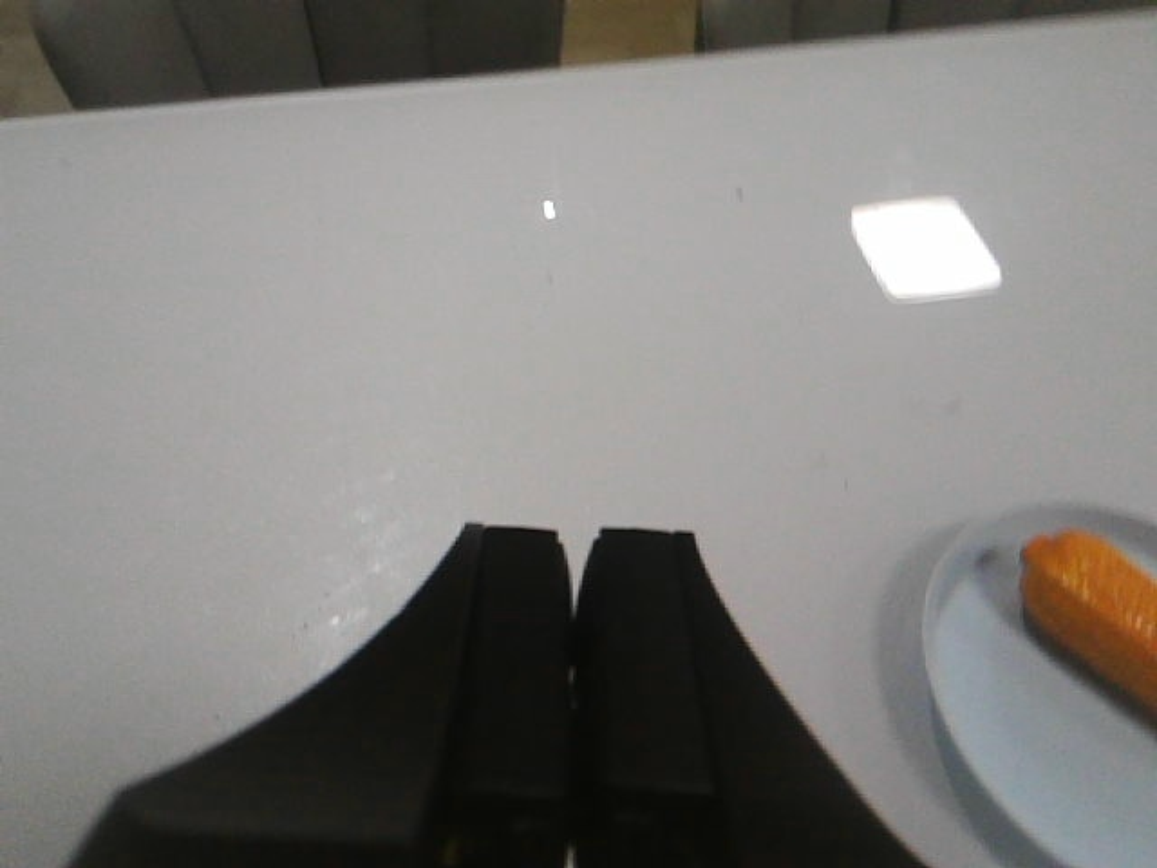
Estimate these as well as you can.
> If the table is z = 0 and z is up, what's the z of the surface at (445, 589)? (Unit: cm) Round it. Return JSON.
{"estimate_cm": 31}
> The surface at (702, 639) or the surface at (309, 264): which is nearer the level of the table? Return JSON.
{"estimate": "surface at (309, 264)"}
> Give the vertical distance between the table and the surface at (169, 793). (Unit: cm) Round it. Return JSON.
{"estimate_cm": 33}
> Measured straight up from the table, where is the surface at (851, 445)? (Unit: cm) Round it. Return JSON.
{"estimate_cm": 0}
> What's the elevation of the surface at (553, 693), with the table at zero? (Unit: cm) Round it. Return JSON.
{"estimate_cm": 32}
